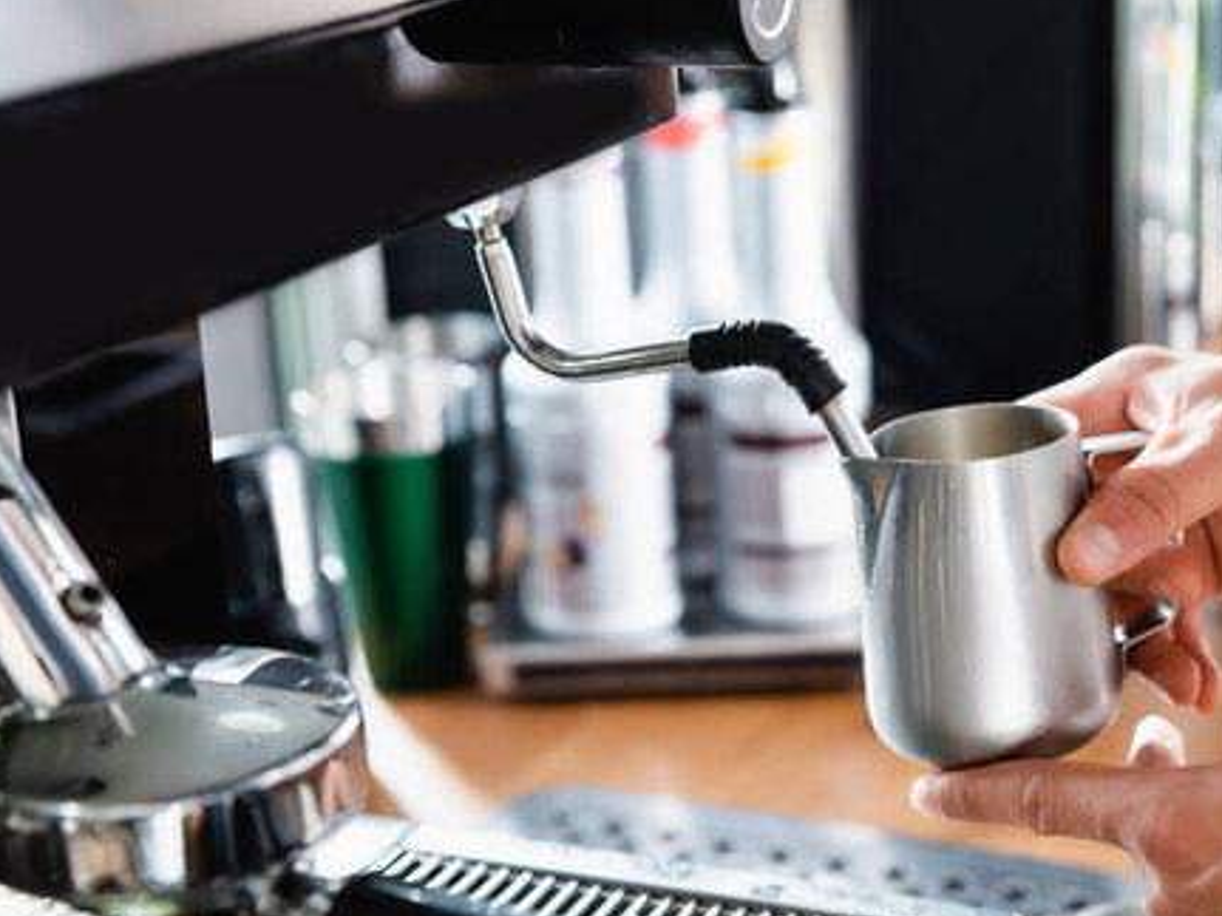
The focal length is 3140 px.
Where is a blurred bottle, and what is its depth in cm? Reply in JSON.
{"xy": [755, 404], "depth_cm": 146.8}
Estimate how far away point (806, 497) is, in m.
1.48
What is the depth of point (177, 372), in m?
1.03
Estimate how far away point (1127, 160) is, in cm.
161.1
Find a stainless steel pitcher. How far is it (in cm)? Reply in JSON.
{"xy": [985, 588], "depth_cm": 100.3}
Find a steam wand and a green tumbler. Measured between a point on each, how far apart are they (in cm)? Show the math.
Steam wand: pixel (659, 355), depth: about 97.9 cm
Green tumbler: pixel (398, 509), depth: about 148.3 cm
Offset in the image plane: about 16.0 cm
Depth offset = 148.3 - 97.9 = 50.4 cm
Total distance = sqrt(offset in the image plane^2 + depth offset^2) = sqrt(16.0^2 + 50.4^2) = 52.9 cm
